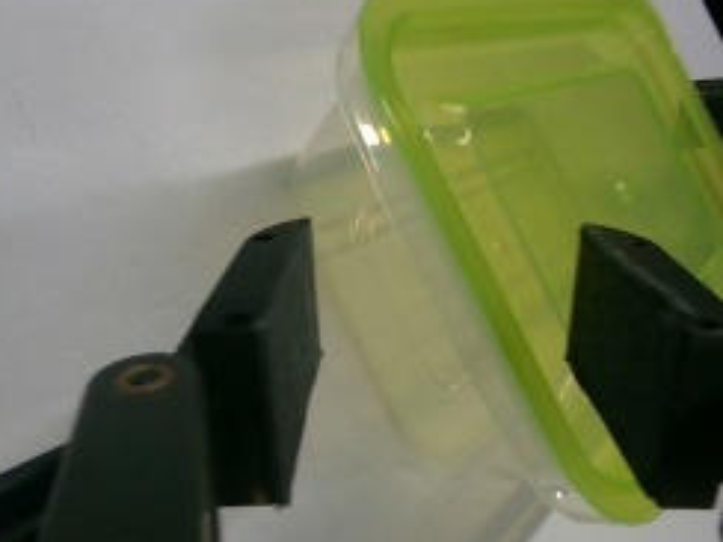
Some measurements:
Q1. the depth at the point at (342,241)?
A1. Roughly 15.6 centimeters.

Q2. What's the camera's distance to the point at (211,262)?
A2. Close to 13.6 centimeters.

Q3. What distance is the point at (265,439) from the camera at?
A3. Around 6.9 centimeters.

Q4. What depth does the camera see the point at (451,490) at?
A4. That's 15.4 centimeters.

Q5. Guess how far the point at (306,451) is from the lens.
A5. That's 13.3 centimeters.

Q6. How far off is the point at (309,454) from whoever took this picture?
A6. 13.3 centimeters from the camera.

